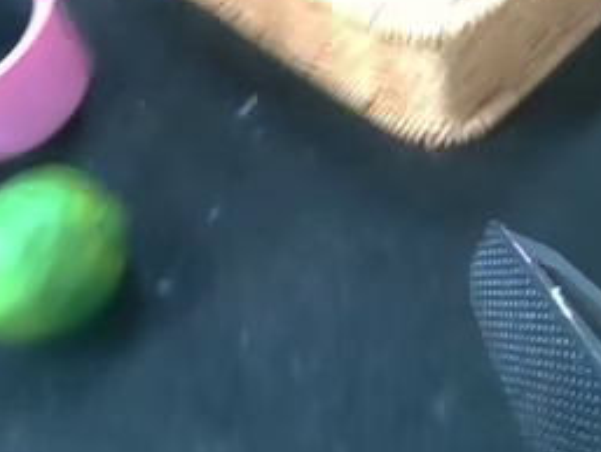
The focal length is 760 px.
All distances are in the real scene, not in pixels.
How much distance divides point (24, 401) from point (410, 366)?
155 mm

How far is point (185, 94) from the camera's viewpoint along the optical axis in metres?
0.362

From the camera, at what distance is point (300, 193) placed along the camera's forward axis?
32.2cm

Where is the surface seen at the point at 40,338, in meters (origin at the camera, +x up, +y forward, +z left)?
(-0.044, 0.287, 0.102)

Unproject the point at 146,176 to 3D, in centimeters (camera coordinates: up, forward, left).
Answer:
(2.3, 34.3, 7.0)

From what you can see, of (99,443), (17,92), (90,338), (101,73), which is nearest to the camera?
(99,443)

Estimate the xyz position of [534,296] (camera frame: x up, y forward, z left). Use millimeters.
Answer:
(-11, 122, -34)

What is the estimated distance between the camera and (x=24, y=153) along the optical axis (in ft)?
1.205

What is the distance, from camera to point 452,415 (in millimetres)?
266

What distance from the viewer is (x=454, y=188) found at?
12.14 inches

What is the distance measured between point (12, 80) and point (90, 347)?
0.409 ft

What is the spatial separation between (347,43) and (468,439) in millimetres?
151

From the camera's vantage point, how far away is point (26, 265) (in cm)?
26.5

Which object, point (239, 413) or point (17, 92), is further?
point (17, 92)

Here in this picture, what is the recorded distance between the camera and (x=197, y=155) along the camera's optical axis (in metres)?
0.343

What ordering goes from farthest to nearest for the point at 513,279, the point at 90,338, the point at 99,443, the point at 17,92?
the point at 17,92
the point at 90,338
the point at 99,443
the point at 513,279

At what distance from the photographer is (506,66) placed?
301mm

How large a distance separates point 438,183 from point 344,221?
38 mm

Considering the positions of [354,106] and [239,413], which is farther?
[354,106]

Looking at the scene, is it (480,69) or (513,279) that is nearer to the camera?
(513,279)

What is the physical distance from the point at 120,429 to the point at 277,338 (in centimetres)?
7.1

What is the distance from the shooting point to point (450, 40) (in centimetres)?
26.6

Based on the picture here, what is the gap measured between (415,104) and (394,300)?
75 millimetres
